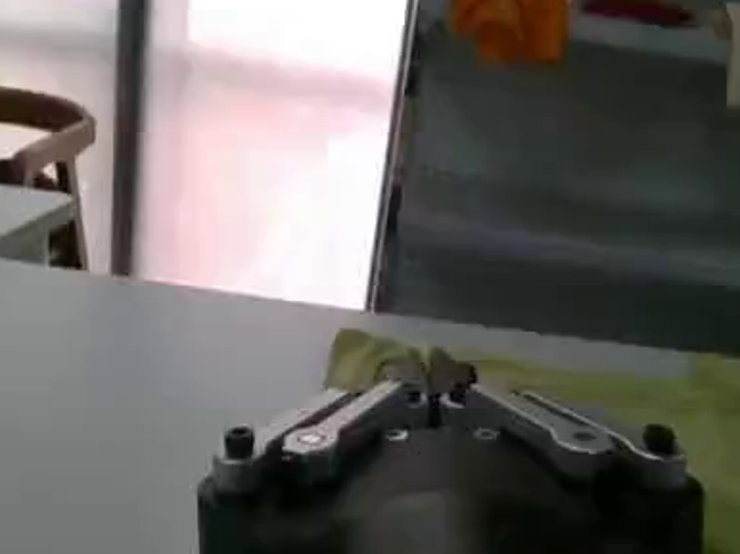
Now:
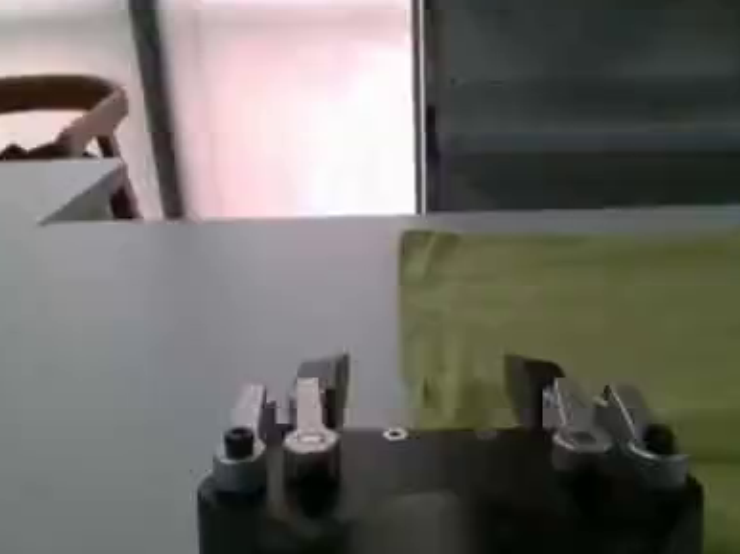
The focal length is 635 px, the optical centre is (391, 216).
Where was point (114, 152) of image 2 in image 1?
[70, 179]
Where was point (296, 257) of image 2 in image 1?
[227, 339]
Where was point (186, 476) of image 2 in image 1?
out of view
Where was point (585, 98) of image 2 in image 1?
[548, 208]
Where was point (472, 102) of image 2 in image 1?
[439, 193]
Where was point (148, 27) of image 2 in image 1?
[132, 62]
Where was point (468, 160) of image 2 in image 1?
[426, 248]
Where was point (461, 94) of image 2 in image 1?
[429, 183]
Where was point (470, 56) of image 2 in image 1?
[444, 148]
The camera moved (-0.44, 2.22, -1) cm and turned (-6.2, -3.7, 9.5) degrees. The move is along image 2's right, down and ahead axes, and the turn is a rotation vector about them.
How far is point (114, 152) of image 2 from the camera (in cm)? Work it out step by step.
Same point in image 1: (70, 179)
Lens distortion: small
Without the rotation = (70, 179) rotated by (6.2, 3.7, -9.5) degrees = (110, 161)
Disparity in y = 161 - 152 = 9 px, too small to triangulate
Estimated depth ≈ 141.0 cm
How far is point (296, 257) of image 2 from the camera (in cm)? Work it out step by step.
Same point in image 1: (227, 339)
Lens distortion: small
Without the rotation = (227, 339) rotated by (6.2, 3.7, -9.5) degrees = (288, 289)
Disparity in y = 289 - 257 = 32 px
Pixels from centre = 289 - 216 = 73 px
Depth = (focal length * move down - pixels from centre * move ahead) / disparity = (635 * 2.22 - 73 * (-1)) / 32 = (1409.7 - (-73)) / 32 = 1482.7 / 32 = 46.3 cm
